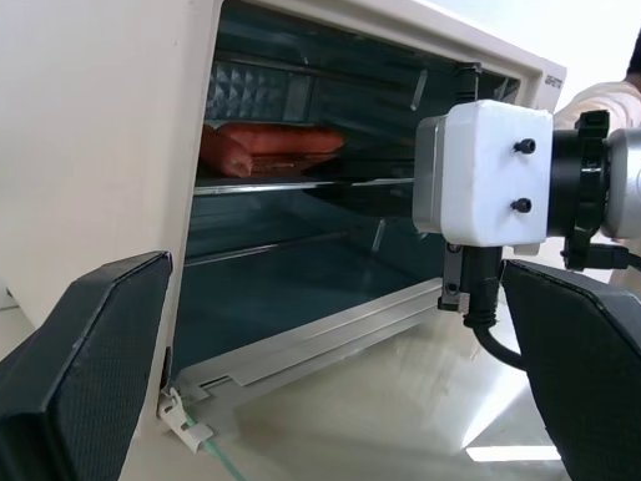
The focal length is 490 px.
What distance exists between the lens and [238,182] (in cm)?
22.9

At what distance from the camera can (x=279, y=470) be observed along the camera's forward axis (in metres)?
0.235

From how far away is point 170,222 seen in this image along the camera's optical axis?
6.33 inches

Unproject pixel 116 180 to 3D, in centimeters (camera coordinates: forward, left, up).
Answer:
(16.4, 7.0, 2.1)

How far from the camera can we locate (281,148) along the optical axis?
0.275m

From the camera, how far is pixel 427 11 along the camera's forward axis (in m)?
0.197

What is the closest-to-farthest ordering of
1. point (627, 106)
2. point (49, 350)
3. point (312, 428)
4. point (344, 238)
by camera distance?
1. point (49, 350)
2. point (312, 428)
3. point (344, 238)
4. point (627, 106)

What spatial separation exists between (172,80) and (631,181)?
0.175 meters

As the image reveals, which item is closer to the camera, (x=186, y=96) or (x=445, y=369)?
(x=186, y=96)

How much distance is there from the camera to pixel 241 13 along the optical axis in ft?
0.534

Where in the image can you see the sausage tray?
[301, 185]

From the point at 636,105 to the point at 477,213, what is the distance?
0.968m

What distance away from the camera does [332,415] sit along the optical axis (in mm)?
276

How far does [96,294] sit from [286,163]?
0.213 metres

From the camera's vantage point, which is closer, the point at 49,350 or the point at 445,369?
the point at 49,350

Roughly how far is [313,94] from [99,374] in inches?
14.42

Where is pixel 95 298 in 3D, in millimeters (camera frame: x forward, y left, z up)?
(70, 33, -9)

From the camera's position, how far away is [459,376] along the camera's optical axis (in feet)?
1.108
